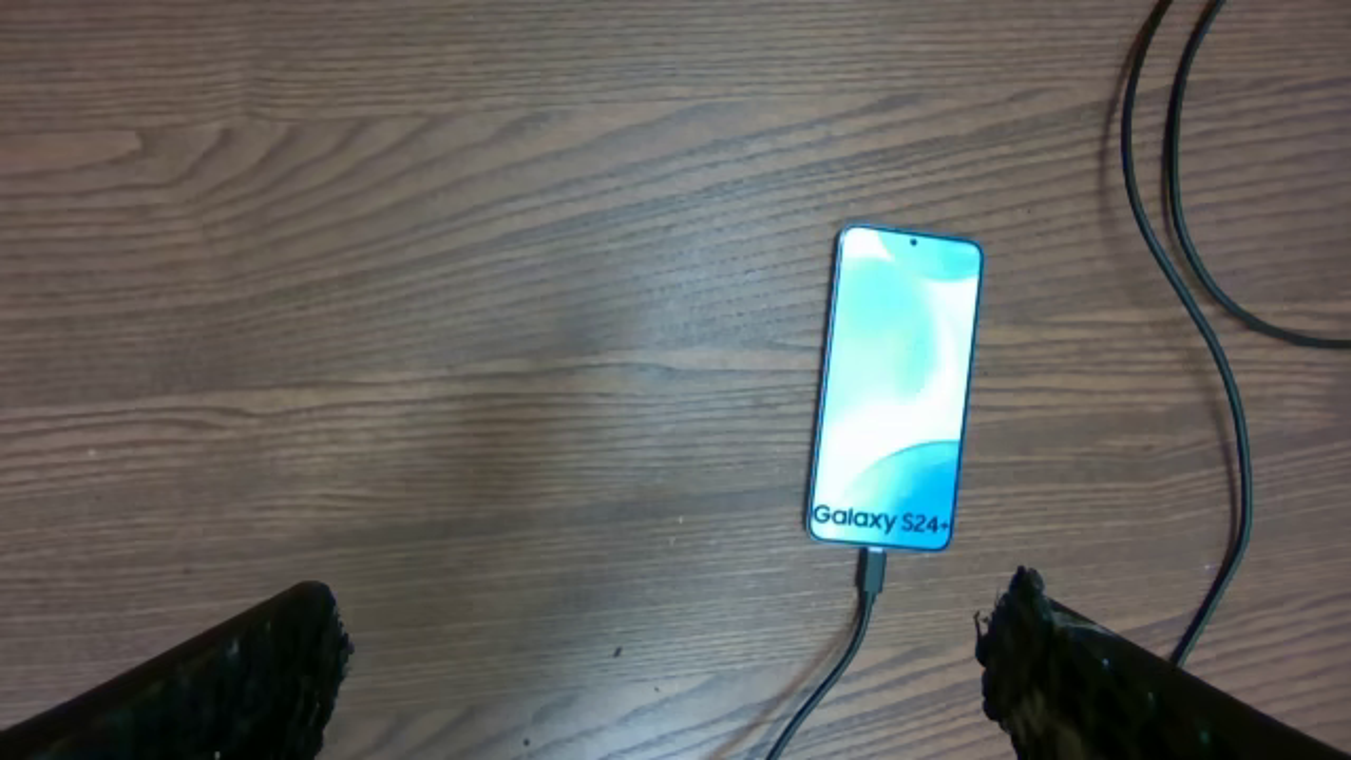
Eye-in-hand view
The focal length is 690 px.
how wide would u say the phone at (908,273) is 7.4cm
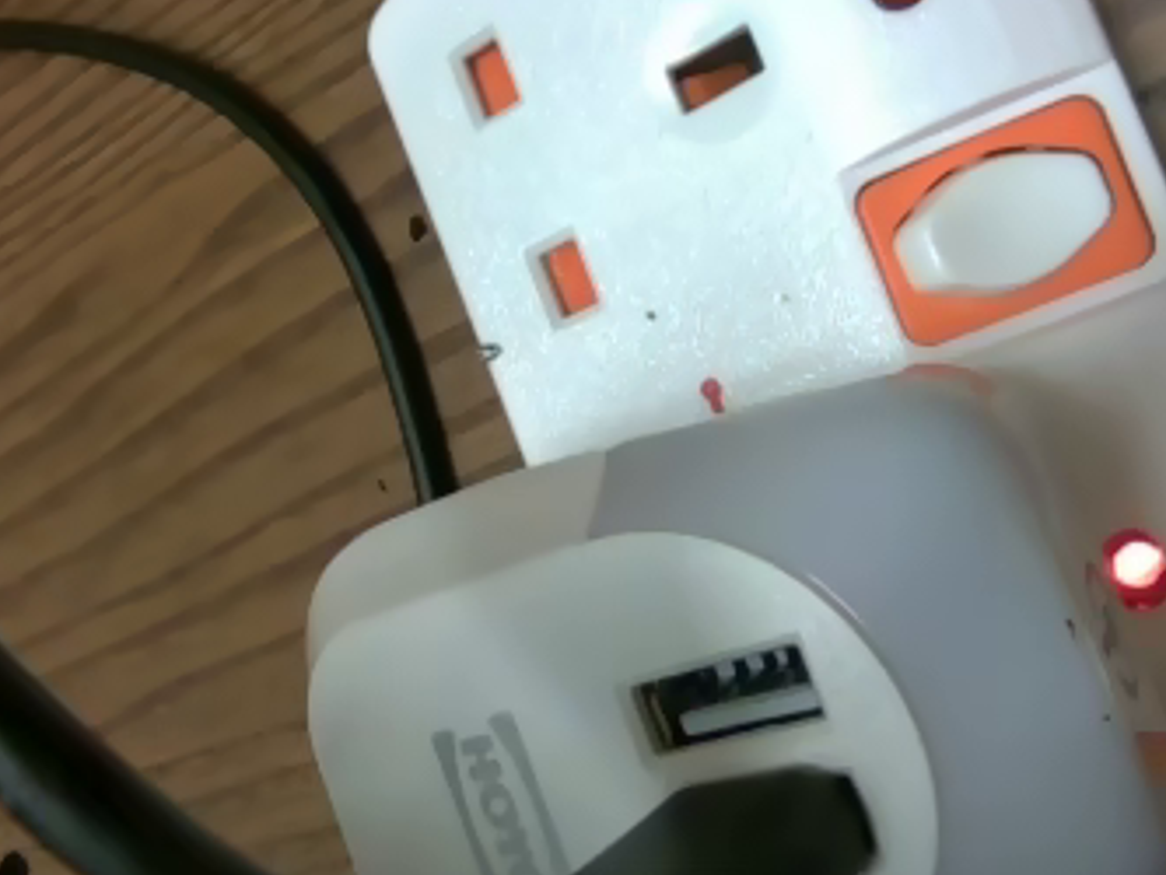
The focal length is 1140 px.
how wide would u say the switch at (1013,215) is 1.1cm
